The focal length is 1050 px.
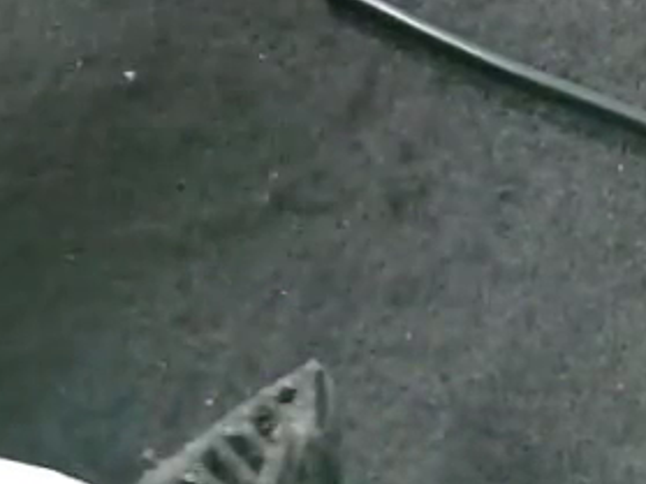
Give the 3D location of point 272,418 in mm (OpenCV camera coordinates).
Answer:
(-6, 20, 117)

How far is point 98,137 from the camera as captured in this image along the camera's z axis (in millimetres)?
175

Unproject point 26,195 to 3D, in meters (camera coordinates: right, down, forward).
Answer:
(-0.047, -0.007, 0.173)

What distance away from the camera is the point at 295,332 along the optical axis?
16.1cm

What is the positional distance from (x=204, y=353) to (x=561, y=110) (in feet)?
0.228

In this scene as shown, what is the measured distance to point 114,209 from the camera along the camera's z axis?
17.1 centimetres

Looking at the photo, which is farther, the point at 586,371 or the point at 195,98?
the point at 195,98

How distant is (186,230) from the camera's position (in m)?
0.169

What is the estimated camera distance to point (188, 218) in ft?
0.556

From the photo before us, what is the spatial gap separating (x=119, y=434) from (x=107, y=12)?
0.072 metres

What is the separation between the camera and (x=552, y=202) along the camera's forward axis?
166mm

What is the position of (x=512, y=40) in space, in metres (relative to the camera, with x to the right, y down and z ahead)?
(0.032, -0.034, 0.176)

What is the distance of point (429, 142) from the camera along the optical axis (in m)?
0.171

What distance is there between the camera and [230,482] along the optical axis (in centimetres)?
10.8

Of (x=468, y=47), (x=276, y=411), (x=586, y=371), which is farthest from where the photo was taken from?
(x=468, y=47)

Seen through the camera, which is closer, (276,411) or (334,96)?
(276,411)

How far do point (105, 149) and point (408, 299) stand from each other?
5.5cm

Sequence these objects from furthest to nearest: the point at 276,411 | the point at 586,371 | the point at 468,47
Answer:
the point at 468,47, the point at 586,371, the point at 276,411

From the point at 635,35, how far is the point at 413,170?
0.045 m

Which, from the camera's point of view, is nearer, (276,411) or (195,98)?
(276,411)

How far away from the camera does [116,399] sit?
0.525ft

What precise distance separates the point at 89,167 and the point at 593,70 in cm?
8.4
